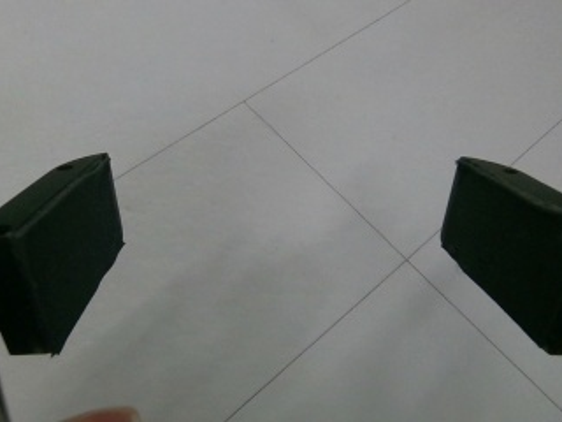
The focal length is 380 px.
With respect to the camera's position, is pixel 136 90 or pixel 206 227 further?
pixel 136 90

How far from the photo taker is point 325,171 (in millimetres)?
150

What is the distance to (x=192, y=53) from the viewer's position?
17.6cm

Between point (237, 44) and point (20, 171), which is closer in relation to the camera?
point (20, 171)

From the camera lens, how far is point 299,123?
160 millimetres

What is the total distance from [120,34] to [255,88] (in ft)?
0.25

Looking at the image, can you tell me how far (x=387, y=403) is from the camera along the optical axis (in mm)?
114

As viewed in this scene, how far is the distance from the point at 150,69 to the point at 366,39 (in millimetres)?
103

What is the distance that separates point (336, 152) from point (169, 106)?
0.07 metres

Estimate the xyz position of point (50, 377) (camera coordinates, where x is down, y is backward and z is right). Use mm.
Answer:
(50, -110, -70)

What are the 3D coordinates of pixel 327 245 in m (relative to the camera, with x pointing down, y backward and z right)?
(0.012, -0.136, 0.016)

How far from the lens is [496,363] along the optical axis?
0.399 feet

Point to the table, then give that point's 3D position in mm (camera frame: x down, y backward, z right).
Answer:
(253, 80), at (-59, -170, -12)

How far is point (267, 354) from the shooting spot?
118mm

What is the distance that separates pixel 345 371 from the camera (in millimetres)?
117

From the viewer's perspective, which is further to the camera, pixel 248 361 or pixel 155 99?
pixel 155 99

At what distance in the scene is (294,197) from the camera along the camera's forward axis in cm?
14.4

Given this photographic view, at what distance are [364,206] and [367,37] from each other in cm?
9.2
